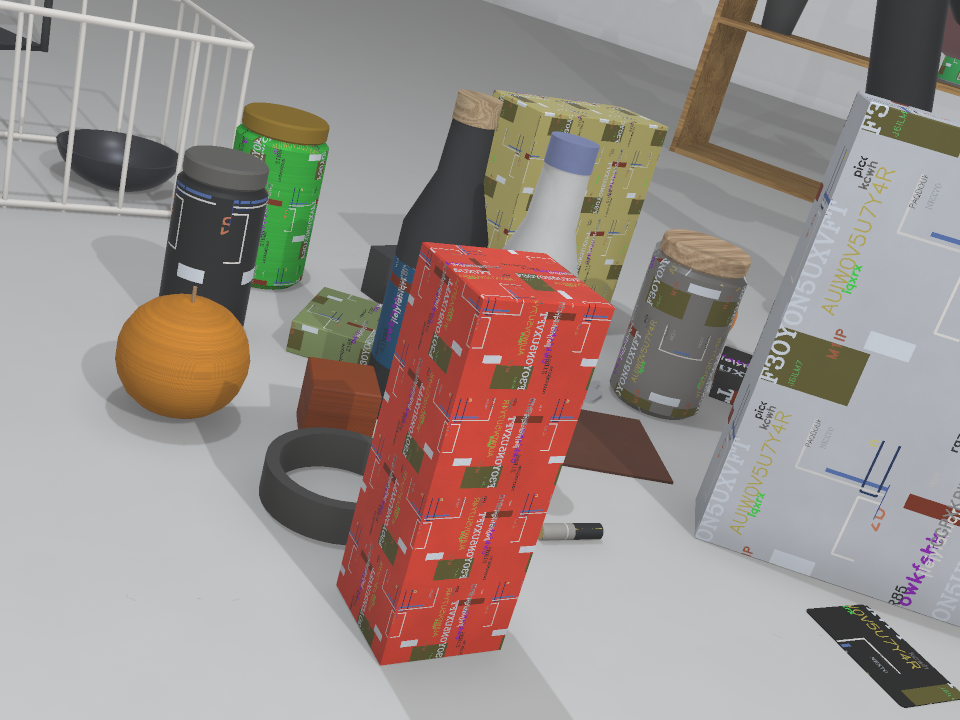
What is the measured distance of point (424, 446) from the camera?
18.91 inches

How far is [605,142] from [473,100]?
26.7 cm

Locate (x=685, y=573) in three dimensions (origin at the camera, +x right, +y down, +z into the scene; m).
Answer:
(0.129, 0.134, 0.667)

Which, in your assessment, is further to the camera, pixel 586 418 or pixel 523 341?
pixel 586 418

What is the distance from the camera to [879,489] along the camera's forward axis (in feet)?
2.209

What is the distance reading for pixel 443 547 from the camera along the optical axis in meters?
0.496

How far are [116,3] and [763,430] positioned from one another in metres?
1.734

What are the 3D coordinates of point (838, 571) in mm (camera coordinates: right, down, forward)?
(236, 139, 698)

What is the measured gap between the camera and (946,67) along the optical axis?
1924mm

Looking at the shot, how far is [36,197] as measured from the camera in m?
0.967

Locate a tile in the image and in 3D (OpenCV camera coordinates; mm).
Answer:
(614, 448), at (102, 67, 800)

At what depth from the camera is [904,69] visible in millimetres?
1080

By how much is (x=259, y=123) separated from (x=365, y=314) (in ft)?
0.580

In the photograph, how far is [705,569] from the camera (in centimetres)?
67.8

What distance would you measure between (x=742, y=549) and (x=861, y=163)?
26.2 cm

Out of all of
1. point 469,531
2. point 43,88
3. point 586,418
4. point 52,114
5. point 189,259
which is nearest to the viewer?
point 469,531

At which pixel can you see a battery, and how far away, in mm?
(571, 531), 661 mm

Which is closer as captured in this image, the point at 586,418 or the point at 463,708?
the point at 463,708

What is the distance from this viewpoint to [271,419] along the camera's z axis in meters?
0.707
